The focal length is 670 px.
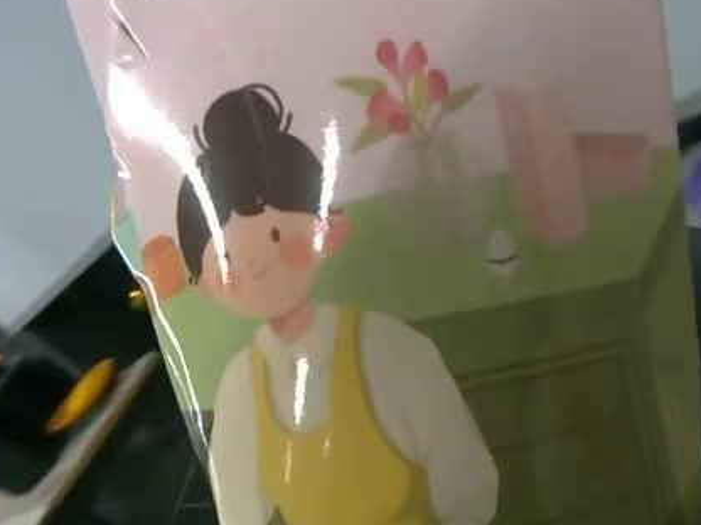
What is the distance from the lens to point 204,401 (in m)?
0.065

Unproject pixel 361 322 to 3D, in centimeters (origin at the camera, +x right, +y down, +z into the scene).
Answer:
(0.1, 0.6, 6.3)

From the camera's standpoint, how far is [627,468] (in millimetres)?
57

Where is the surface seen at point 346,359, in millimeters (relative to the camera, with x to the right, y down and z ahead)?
(0, 9, 63)

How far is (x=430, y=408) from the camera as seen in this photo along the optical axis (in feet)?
0.200

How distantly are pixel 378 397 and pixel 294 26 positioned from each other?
0.035 m

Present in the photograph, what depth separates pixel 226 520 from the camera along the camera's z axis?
0.062 metres

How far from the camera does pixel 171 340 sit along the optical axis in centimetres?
6.6

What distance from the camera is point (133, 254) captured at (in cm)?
6.7

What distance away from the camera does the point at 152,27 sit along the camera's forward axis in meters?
0.062

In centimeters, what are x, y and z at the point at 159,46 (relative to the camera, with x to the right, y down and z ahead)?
(-1.7, -2.0, 6.2)

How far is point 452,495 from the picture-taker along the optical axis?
0.059 meters

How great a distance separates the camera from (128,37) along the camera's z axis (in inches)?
2.48
